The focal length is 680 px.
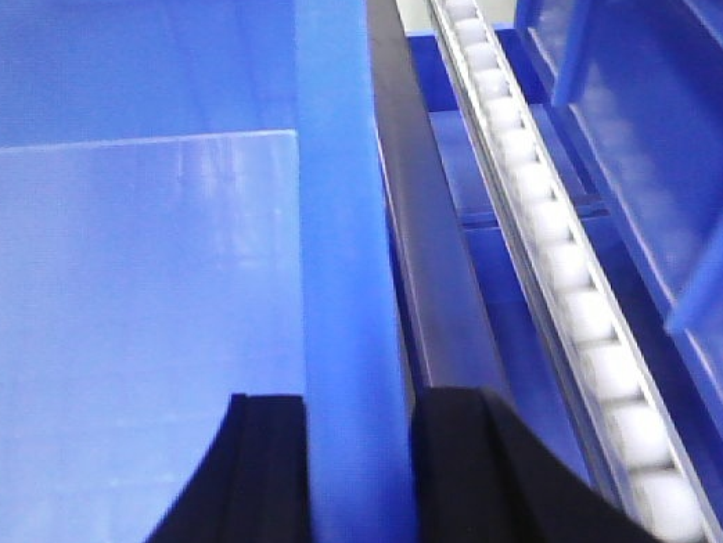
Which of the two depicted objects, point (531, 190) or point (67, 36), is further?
point (531, 190)

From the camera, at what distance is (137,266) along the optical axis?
0.946 ft

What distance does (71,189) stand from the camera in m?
0.302

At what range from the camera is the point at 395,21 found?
41.1 centimetres

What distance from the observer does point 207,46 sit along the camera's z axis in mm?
267

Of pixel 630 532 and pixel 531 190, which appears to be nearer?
pixel 630 532

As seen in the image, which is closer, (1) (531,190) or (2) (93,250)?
(2) (93,250)

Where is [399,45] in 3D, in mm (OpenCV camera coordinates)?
(22, -129, 389)

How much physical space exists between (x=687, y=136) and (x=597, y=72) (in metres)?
0.120

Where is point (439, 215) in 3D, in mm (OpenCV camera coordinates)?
(41, -29, 357)

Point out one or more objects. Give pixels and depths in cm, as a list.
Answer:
- roller track (550,258): 43.1 cm

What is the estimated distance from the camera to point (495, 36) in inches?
23.28

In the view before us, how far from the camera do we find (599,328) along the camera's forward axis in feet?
1.289

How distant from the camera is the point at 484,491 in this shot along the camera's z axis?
0.085m

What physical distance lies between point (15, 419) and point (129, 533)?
0.066 m

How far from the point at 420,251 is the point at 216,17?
147mm

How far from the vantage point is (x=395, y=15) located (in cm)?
41.8

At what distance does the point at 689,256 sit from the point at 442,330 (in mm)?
131
